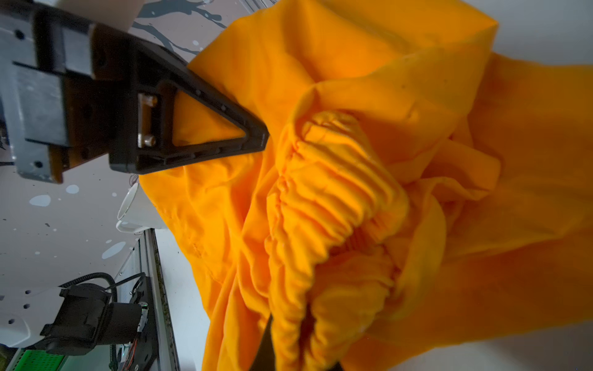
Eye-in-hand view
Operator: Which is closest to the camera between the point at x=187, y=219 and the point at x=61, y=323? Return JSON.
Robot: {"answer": "point at x=187, y=219"}
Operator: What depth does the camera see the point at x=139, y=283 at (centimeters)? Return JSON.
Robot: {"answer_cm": 48.9}
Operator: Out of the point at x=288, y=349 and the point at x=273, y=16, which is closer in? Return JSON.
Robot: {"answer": "point at x=288, y=349"}
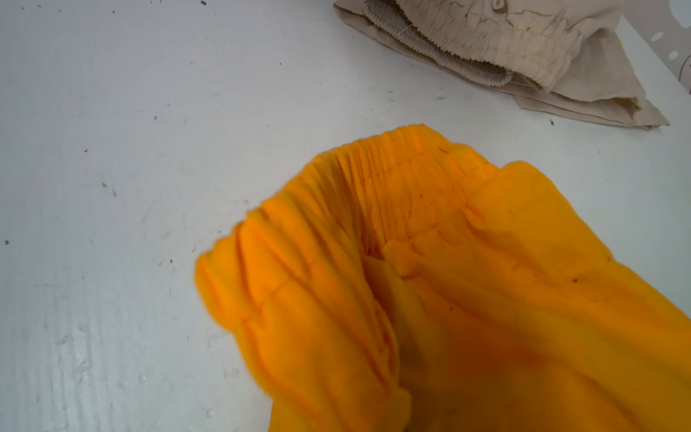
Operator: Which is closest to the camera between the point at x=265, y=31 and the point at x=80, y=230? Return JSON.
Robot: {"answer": "point at x=80, y=230"}
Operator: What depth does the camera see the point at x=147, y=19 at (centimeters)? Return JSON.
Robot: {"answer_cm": 19.4}
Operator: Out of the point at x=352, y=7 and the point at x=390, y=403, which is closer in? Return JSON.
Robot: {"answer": "point at x=390, y=403"}
